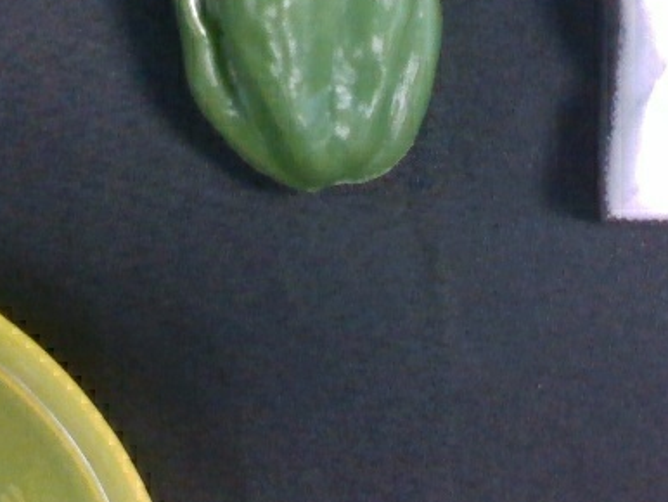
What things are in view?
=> A green pepper, a round yellow dish, and a white object on a dark surface
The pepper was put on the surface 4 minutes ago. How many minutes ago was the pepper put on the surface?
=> 4 minutes
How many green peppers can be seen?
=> One
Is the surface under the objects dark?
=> Yes, it is dark
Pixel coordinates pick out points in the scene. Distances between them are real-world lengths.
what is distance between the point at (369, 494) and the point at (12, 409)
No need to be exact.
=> 78 millimeters
